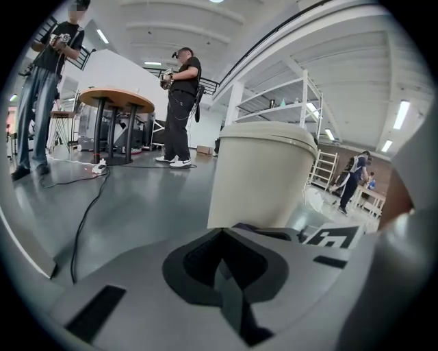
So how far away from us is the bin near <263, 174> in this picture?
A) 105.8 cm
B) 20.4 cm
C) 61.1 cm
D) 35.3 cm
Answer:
B
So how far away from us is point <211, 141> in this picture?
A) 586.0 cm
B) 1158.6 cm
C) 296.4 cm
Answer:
A
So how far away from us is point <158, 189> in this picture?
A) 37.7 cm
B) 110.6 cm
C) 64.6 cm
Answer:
C
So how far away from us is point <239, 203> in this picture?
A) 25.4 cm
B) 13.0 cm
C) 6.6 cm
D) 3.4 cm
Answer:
A
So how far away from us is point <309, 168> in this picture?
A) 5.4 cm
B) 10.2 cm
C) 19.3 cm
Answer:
C
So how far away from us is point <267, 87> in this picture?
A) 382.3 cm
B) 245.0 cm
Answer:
B
